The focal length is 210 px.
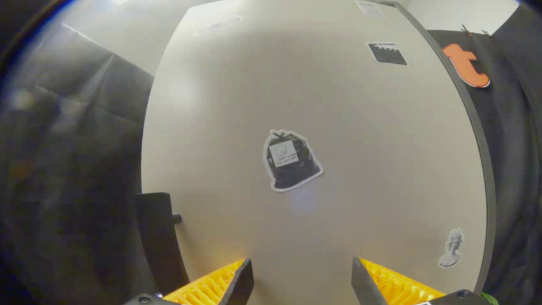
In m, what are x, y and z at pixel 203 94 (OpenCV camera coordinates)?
(-0.074, -0.073, 0.210)

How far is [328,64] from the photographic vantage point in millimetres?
211

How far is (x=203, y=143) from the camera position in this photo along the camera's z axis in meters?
0.192

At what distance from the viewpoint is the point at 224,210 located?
172 millimetres

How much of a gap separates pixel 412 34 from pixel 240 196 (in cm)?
35.9

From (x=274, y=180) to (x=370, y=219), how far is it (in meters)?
0.094

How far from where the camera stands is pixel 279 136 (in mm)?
187

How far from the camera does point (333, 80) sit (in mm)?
203

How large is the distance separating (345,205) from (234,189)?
97 millimetres

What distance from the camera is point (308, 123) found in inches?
7.46

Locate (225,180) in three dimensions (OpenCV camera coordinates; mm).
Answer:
(-41, 28, 180)

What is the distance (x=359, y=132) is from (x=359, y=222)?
0.096m

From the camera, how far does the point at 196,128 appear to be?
19.8 centimetres

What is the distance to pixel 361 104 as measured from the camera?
0.633 feet

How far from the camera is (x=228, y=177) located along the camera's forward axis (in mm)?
181

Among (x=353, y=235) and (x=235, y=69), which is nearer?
(x=353, y=235)

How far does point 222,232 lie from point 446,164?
0.242 m

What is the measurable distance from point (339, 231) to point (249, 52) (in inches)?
9.54

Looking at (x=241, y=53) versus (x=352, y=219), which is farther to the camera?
(x=241, y=53)

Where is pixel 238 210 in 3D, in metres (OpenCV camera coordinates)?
(-0.029, 0.055, 0.172)
